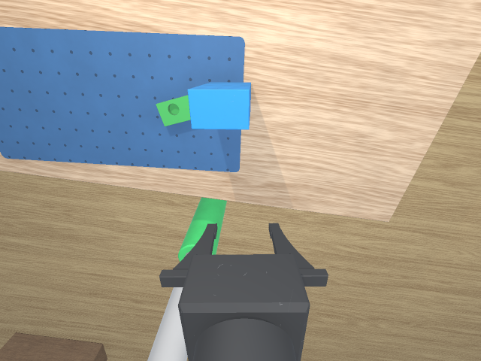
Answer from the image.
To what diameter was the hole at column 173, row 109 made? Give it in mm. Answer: 20
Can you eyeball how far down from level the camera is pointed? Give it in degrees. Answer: 63
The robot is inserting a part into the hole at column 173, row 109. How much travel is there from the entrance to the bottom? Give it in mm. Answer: 9
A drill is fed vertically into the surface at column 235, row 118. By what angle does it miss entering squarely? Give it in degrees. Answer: 0
